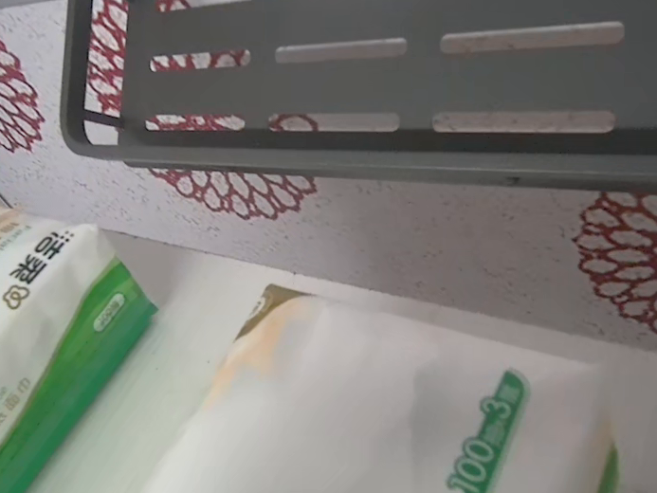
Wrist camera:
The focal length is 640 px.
Determine whether the spot at pixel column 432, row 131 is positioned at a distance of less than 20 cm from the camera.
(A) No
(B) Yes
A
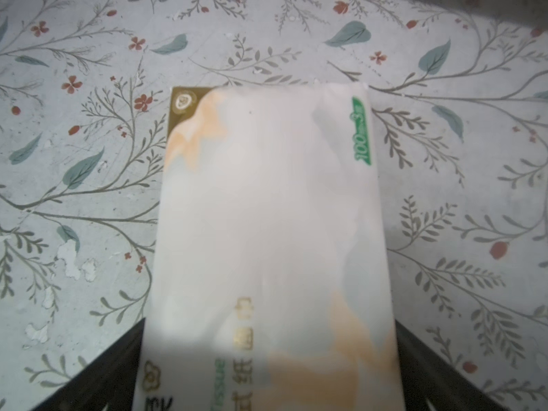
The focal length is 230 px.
Determine whether the spot at pixel column 129, row 335 is positioned at a distance of less than 16 cm from the camera.
(A) Yes
(B) No
A
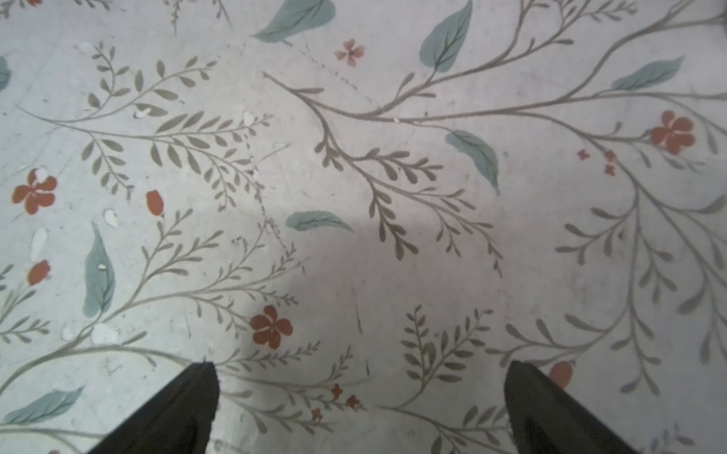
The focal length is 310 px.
Determine whether the spot at pixel column 330, row 283 is positioned at a distance of less than 20 cm from the camera.
(A) No
(B) Yes
B
